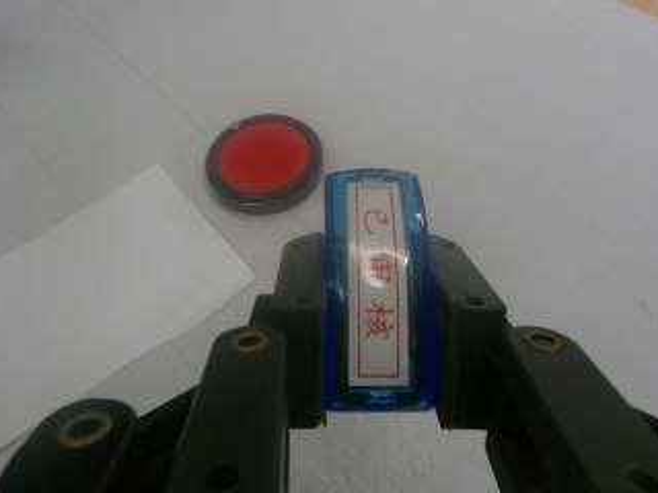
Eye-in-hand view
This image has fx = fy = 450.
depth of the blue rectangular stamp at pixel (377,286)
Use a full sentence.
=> The range from the camera to the blue rectangular stamp at pixel (377,286) is 8.5cm.
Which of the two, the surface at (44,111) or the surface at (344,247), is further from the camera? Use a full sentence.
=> Of the pair the surface at (44,111) and the surface at (344,247), the one farther out is the surface at (44,111).
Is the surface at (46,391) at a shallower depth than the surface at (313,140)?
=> Yep
